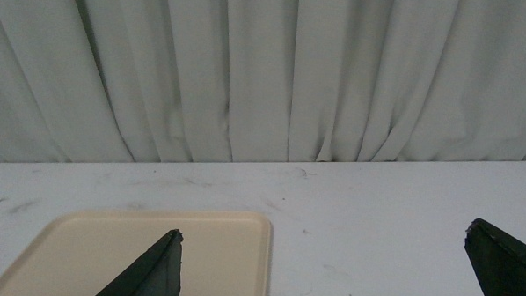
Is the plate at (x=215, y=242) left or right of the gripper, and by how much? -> 9.5cm to the left
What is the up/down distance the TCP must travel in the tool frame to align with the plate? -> 25.9cm down
